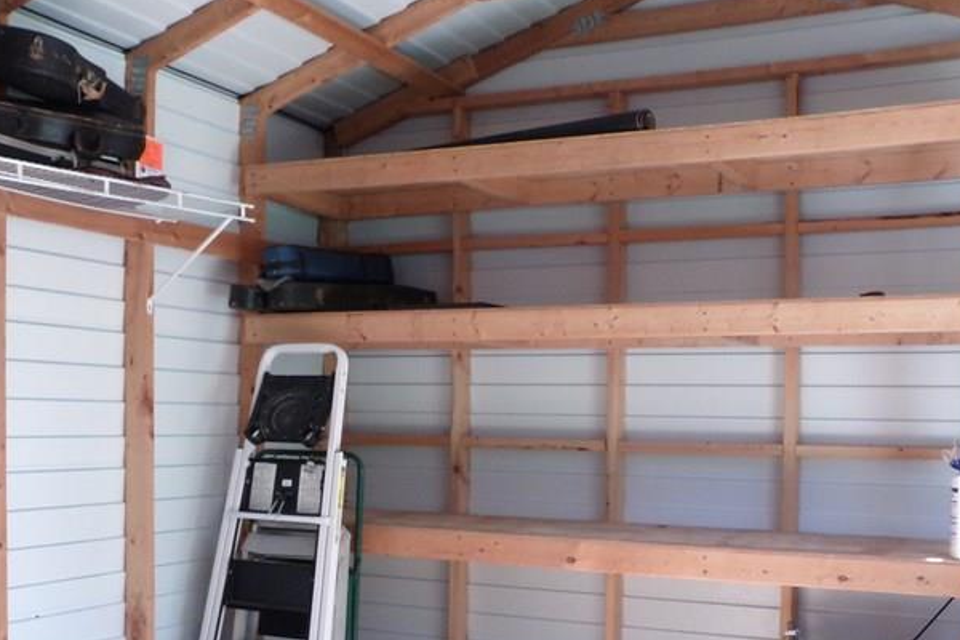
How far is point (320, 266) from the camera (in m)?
4.173
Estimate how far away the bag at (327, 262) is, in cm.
423.4
